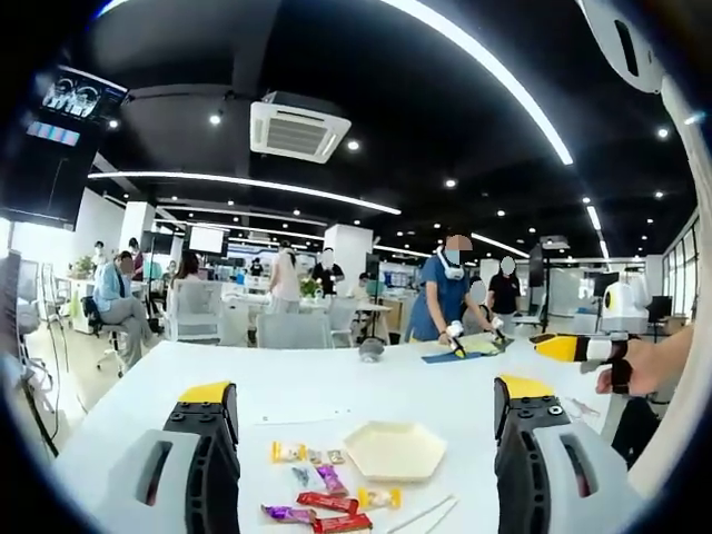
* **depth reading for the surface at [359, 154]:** 9.5ft
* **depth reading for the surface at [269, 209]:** 17.1ft
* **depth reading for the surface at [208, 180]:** 11.9ft
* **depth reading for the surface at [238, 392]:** 1.9ft
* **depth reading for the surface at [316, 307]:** 9.6ft
